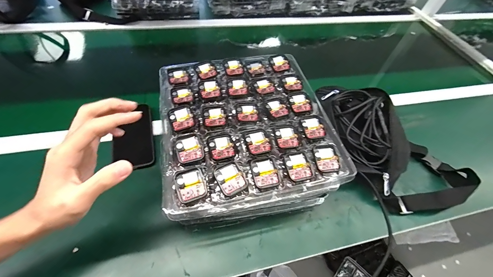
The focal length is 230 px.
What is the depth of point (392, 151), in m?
0.408
